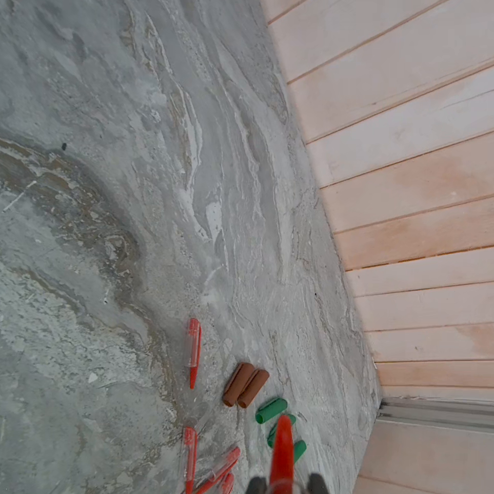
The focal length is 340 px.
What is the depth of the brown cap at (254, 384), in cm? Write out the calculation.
Physical size ~ 4.0 cm
Edge pixels: (240, 406), (264, 371)
Apparent size = sqrt((264 - 240)**2 + (406 - 371)**2) = 42 px
Depth = focal length * physical size / apparent size = 340 * 4.0 / 42 = 32.4 cm
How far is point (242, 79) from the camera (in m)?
0.365
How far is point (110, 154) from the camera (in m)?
0.238
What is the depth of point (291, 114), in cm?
44.4
